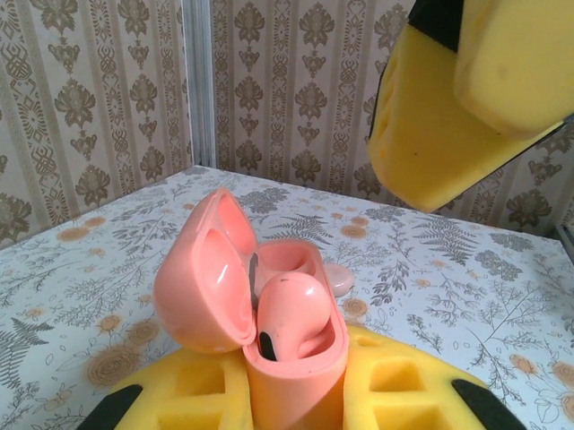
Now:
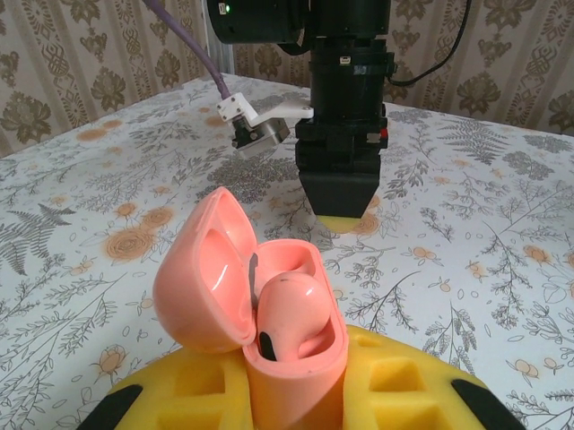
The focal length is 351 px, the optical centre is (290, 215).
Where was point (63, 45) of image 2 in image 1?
[53, 147]
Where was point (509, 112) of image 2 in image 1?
[473, 209]
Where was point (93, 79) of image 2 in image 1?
[79, 176]
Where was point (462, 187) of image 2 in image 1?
[443, 290]
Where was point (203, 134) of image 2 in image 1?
hidden
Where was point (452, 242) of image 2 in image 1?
[442, 353]
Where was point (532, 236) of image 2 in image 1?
[515, 343]
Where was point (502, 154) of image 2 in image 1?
[474, 253]
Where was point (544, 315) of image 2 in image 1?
out of view
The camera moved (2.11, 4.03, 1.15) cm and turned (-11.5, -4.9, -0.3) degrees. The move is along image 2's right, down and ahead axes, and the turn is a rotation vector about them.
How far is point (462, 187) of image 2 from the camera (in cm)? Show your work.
In image 1: (443, 290)
Lens distortion: small
With the camera's turn undone = (443, 290) rotated by (11.5, 4.9, 0.3) degrees = (476, 221)
Shift in y = 221 - 187 = 34 px
Pixels from centre = 221 - 215 = 6 px
Depth = (focal length * move down - pixels from centre * move ahead) / shift = (351 * 4.03 - 6 * 1.15) / 34 = (1414.53 - 6.9) / 34 = 1407.63 / 34 = 41.4 cm
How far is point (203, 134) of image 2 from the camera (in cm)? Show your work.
In image 1: hidden, so can't triangulate
Depth by eye: about 50.6 cm
